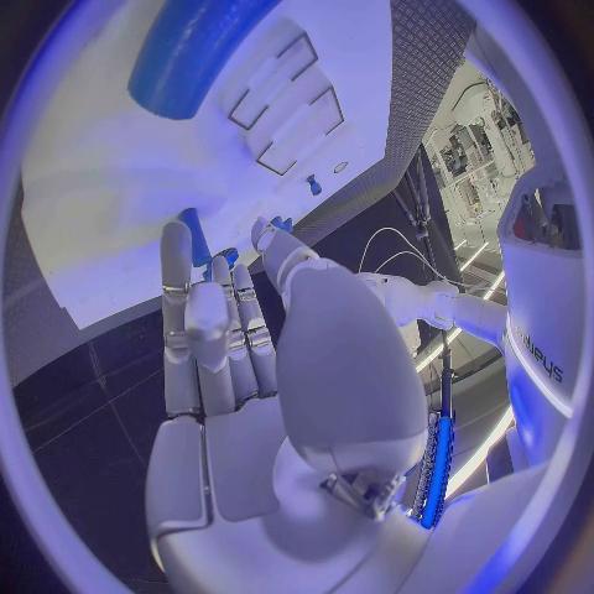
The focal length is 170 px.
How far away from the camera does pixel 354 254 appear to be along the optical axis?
809 mm

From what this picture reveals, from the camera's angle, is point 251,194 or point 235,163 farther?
point 251,194

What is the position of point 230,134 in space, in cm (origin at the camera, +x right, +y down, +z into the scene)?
(-4.2, -9.1, 9.1)

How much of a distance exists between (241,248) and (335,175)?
0.646 ft

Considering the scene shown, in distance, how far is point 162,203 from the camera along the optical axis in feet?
0.34

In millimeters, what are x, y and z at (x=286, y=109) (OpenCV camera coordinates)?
(-3, -96, 81)

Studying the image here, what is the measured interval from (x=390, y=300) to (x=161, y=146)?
17.04 inches

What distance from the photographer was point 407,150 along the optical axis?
239 mm

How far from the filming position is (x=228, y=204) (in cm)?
16.4

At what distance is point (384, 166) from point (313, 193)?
23.2 cm

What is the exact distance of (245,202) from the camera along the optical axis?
0.18 meters

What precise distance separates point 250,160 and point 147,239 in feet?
0.38

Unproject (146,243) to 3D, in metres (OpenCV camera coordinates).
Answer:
(-0.142, -0.042, 0.124)

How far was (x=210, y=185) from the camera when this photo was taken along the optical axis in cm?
12.3

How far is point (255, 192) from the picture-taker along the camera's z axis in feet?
0.56

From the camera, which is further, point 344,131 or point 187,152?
point 344,131

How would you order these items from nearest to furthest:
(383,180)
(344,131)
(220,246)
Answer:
(344,131)
(220,246)
(383,180)

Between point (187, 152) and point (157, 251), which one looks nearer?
point (187, 152)

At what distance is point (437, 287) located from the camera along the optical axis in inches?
15.13

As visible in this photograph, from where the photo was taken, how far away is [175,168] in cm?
8.6

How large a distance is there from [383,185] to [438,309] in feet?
1.12

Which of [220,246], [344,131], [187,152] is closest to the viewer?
[187,152]

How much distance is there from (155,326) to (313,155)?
870 mm
